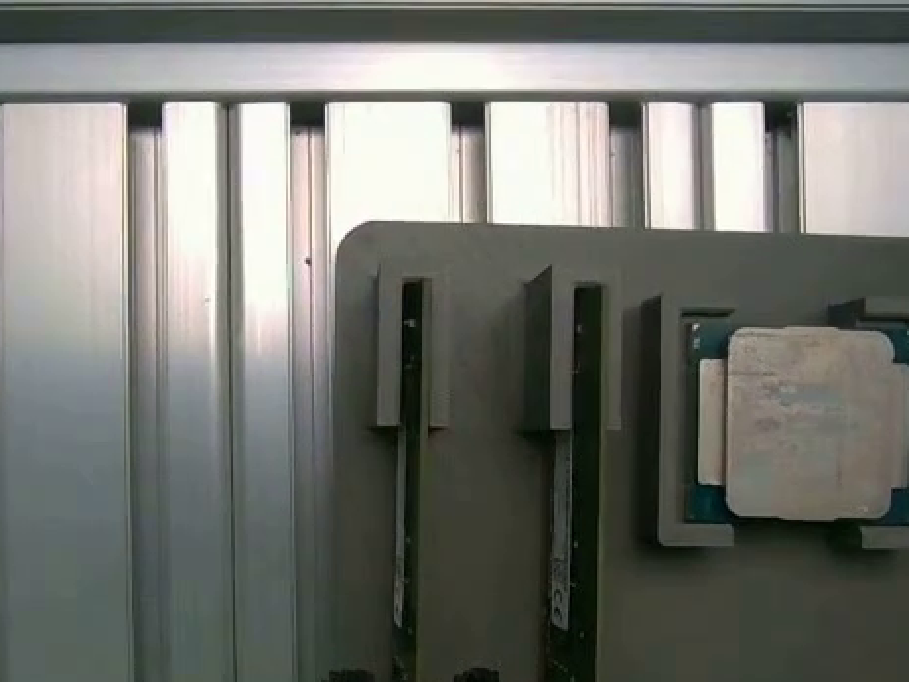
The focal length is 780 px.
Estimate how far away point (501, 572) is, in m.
0.183
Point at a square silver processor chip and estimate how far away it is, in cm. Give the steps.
Location: (815, 393)
Edges: (816, 328), (816, 521)
Size in the image = 521 − 328 = 193 px
True size ≈ 4.3 cm
Distance from the camera = focal length × true size / size in the image = 780 × 4.3 / 193 = 17.4 cm
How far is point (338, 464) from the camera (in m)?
0.186
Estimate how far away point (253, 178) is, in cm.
19.2
